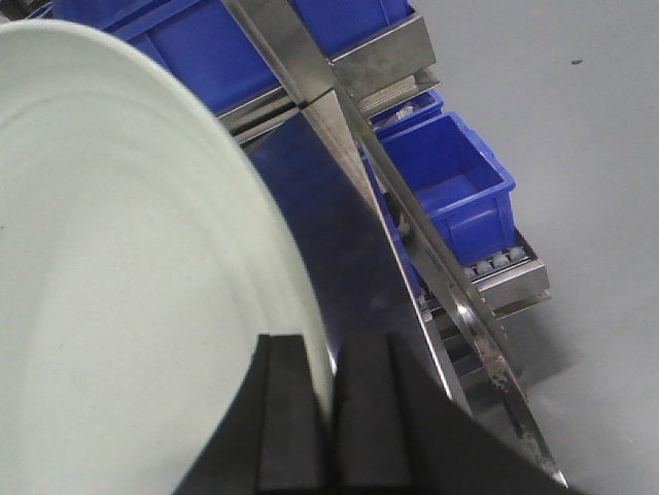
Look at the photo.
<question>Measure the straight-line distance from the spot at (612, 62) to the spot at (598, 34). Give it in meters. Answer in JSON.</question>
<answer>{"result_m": 0.245}</answer>
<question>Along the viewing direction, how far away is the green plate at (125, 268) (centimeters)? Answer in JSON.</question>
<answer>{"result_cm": 15.3}</answer>
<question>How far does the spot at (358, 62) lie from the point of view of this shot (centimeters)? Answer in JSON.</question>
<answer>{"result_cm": 66.8}</answer>
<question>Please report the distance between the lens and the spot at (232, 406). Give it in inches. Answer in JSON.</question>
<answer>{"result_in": 3.4}</answer>
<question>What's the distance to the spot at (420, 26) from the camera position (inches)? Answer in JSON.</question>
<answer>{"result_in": 26.0}</answer>
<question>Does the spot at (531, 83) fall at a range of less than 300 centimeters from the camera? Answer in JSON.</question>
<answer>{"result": true}</answer>
